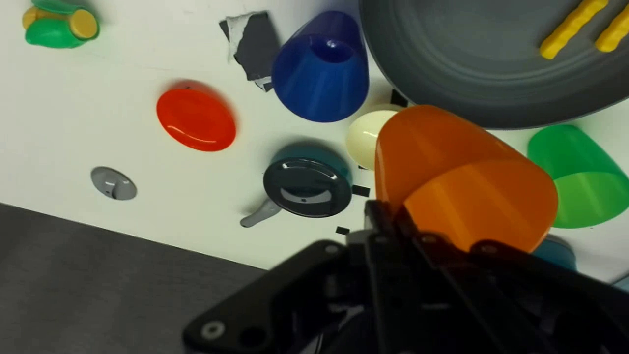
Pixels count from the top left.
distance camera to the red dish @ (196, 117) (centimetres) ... 42.3
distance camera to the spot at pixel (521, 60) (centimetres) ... 30.4
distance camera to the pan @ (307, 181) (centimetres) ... 43.8
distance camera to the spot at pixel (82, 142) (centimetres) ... 51.3
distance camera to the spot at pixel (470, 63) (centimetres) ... 31.3
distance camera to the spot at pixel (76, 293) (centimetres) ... 99.8
